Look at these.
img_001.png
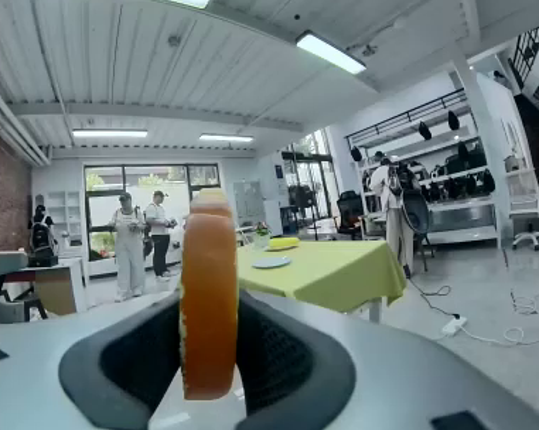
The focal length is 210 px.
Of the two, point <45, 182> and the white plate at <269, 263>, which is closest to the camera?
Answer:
The white plate at <269, 263>
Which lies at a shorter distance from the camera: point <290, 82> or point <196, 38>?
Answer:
Point <196, 38>
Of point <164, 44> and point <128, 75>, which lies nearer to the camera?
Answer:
Point <164, 44>
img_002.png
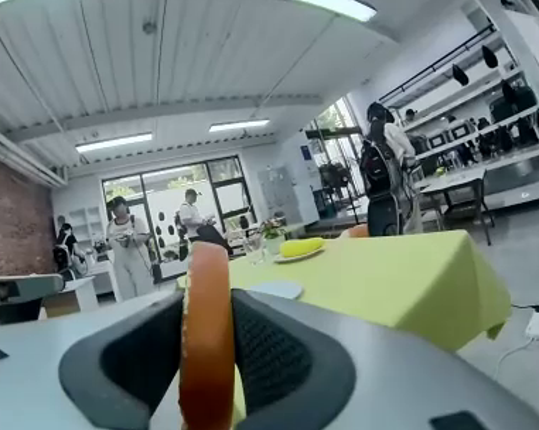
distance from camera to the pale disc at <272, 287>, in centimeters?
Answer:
~53 cm
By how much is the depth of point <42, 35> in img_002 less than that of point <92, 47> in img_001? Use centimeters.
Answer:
52 cm
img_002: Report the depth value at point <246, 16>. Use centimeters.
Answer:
~165 cm
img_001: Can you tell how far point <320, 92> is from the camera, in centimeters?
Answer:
~348 cm
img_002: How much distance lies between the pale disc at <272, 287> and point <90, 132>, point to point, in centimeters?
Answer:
~371 cm
